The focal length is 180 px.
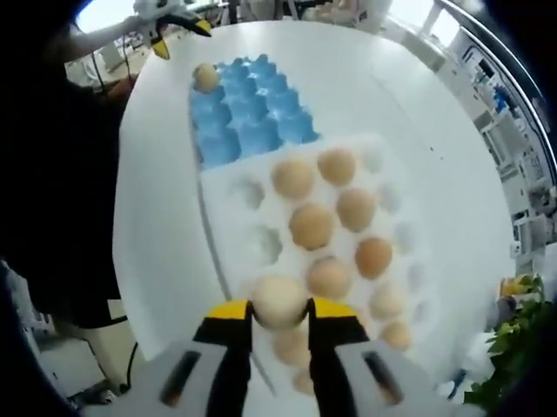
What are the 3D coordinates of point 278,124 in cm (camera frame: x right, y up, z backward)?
(-0.2, 10.7, -20.0)

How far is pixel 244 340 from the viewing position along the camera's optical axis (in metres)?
0.063

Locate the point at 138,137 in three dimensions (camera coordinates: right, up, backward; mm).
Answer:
(-242, 131, -222)

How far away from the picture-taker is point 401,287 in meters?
0.160

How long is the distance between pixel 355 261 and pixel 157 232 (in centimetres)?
22.8

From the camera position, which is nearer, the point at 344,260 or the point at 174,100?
the point at 344,260

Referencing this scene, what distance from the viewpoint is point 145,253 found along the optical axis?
0.595 feet

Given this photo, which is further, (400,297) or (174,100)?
(174,100)

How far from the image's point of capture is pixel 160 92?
25.2 cm

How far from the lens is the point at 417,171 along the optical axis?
23.9 cm

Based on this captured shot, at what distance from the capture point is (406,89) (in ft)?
1.033

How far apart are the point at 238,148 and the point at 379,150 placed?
0.586 ft

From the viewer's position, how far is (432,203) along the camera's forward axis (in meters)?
0.227

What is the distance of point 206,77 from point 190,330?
0.340 meters

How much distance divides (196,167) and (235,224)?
0.106 m

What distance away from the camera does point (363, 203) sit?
0.162m

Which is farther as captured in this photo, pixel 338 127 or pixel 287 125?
pixel 338 127
